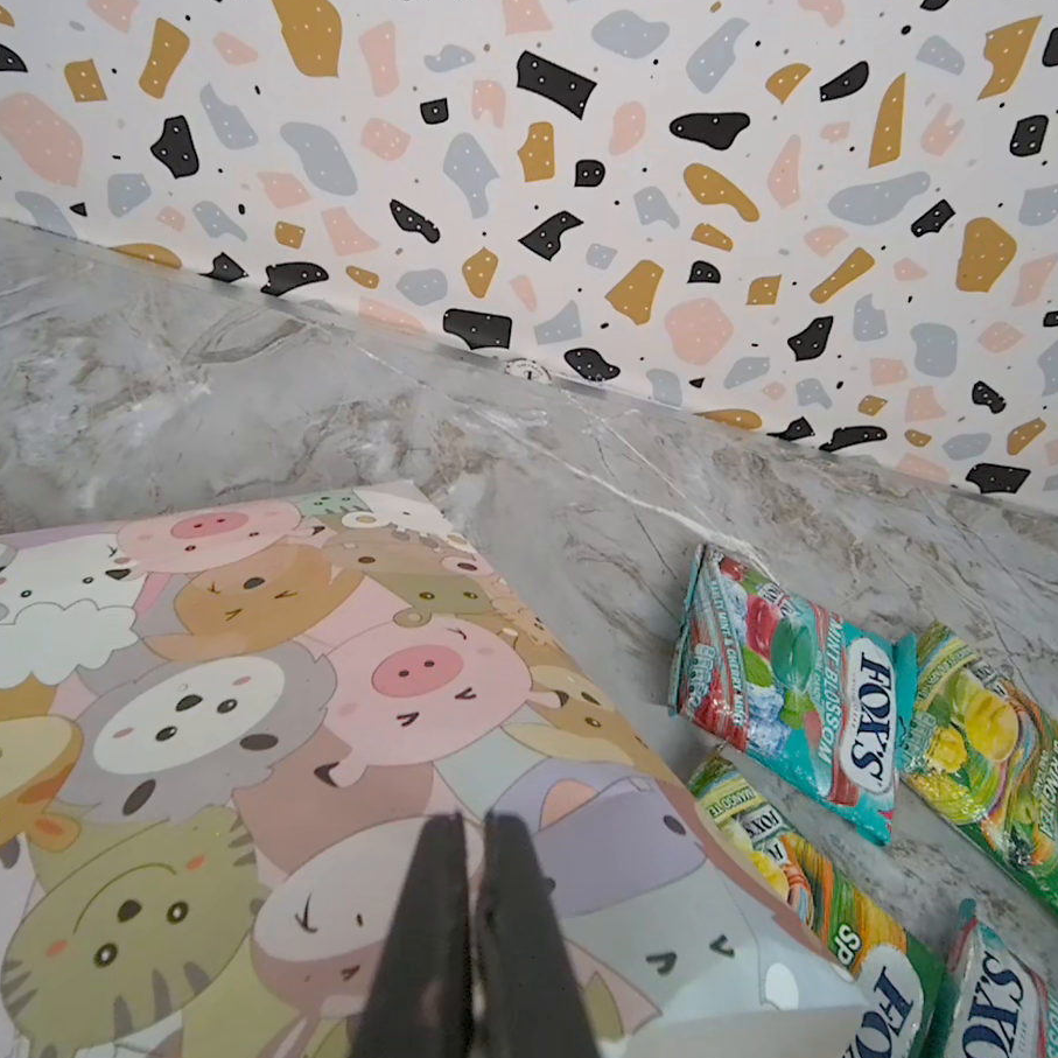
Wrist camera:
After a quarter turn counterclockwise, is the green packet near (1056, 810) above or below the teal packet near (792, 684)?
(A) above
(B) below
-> A
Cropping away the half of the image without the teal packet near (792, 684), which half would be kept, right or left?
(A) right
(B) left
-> A
